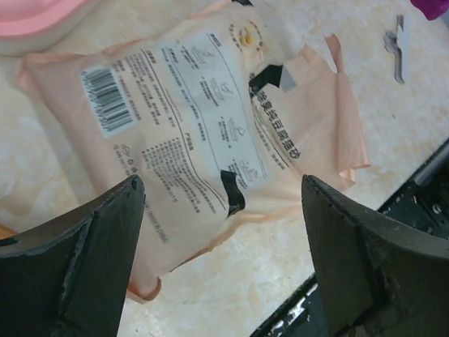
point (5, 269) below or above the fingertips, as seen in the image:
below
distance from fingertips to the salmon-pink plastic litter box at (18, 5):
23.3 cm
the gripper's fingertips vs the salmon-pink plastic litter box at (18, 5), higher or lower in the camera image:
lower
